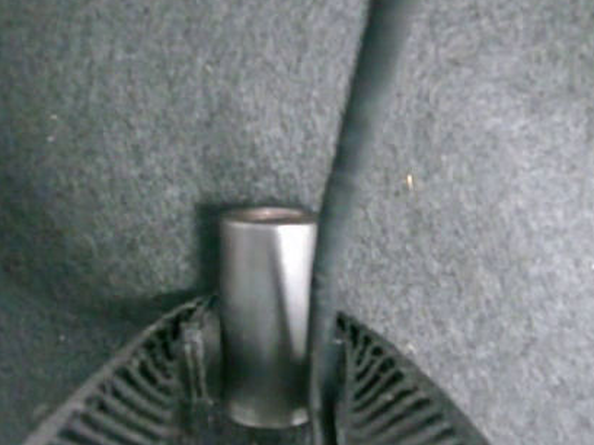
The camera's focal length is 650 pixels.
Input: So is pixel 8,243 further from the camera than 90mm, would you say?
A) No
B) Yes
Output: B
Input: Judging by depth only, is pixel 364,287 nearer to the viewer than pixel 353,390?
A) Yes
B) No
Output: B
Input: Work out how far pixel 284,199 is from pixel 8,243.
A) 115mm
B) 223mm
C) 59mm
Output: C
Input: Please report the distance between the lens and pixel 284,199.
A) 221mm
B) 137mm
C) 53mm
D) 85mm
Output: B
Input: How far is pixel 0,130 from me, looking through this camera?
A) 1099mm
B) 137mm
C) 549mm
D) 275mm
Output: B
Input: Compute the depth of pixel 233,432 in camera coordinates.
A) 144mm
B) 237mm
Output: A
